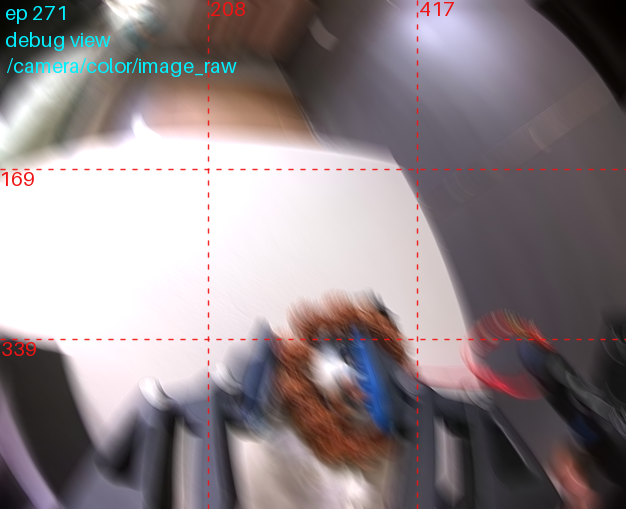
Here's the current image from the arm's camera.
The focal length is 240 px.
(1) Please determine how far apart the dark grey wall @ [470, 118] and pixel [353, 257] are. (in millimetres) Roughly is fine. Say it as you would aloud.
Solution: five hundred fifty-four millimetres
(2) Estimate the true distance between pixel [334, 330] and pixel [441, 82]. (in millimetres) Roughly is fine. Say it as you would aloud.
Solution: six hundred ninety-nine millimetres
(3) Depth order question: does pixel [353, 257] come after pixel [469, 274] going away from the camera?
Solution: no
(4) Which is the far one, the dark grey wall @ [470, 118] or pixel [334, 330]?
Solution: the dark grey wall @ [470, 118]
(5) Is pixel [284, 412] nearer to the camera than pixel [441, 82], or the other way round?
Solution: pixel [284, 412]
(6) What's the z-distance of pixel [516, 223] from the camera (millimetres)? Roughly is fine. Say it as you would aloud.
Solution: three hundred eighty-one millimetres
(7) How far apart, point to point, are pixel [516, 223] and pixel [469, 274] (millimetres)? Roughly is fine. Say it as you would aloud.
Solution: one hundred seventy-eight millimetres
